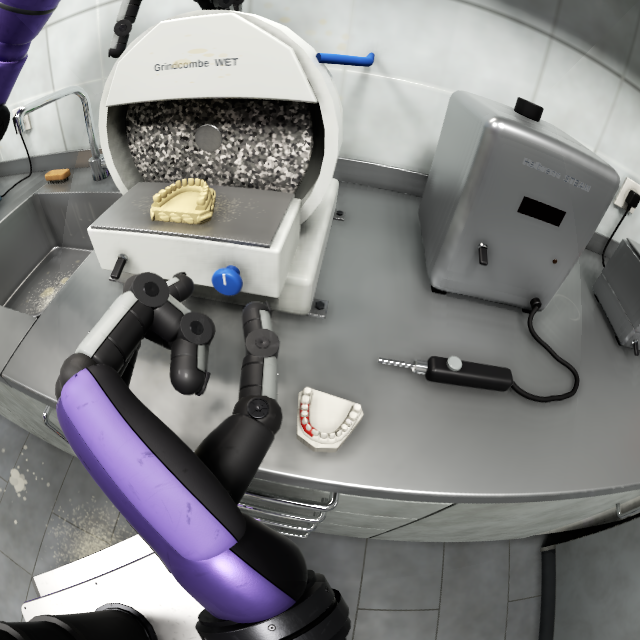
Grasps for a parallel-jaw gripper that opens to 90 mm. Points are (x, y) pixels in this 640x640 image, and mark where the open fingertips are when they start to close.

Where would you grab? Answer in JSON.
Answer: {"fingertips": [[285, 413], [367, 434]]}

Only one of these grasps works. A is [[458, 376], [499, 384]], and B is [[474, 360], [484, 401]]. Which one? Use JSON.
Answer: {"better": "B", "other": "too_narrow"}

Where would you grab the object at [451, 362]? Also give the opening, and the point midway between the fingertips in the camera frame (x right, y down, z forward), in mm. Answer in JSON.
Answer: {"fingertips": [[437, 350], [454, 401]], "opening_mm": 73, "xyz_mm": [153, 67, 382]}

